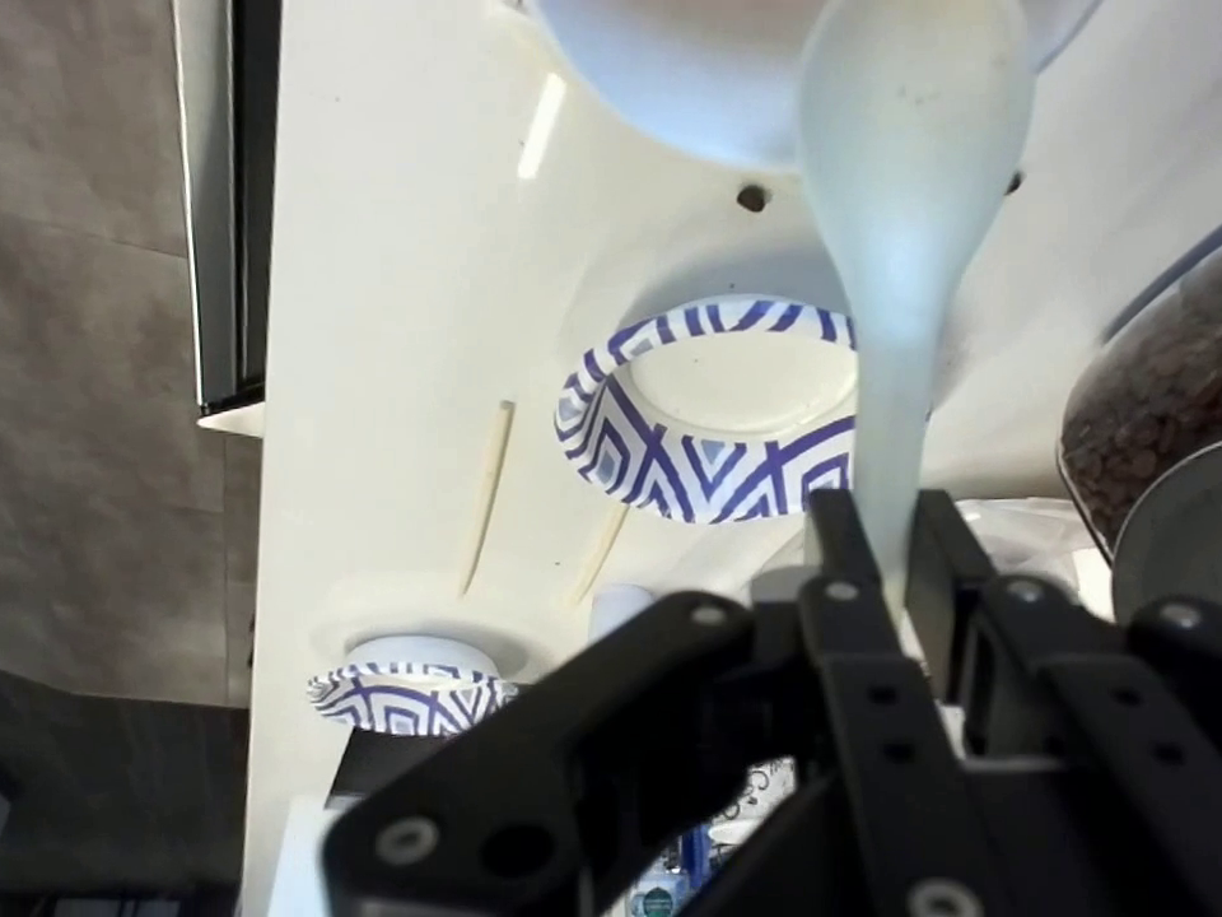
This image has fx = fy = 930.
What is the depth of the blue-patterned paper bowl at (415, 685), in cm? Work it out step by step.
True span ≈ 13.8 cm
Opposite edges: (307, 686), (513, 686)
Span in pixels = 513 − 307 = 206 px
Distance = focal length × true span / span in pixels = 930 × 13.8 / 206 = 62.3 cm
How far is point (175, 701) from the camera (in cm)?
374.4
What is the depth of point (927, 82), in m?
0.16
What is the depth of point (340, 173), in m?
0.31
